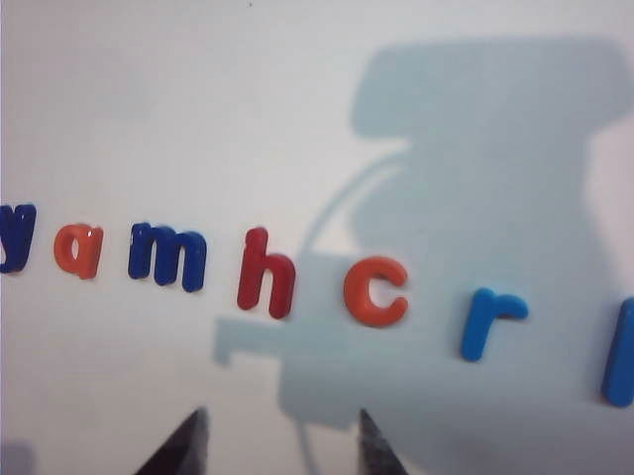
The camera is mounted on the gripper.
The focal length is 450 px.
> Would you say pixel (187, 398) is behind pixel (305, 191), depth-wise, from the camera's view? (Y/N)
Y.
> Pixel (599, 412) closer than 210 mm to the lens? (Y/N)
Y.
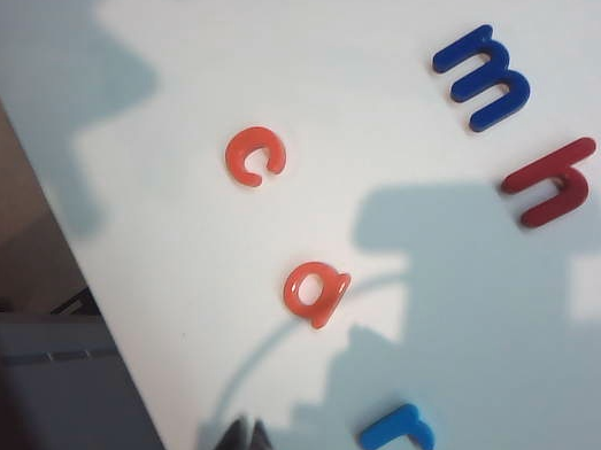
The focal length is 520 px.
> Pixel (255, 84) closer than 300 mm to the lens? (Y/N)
Y.
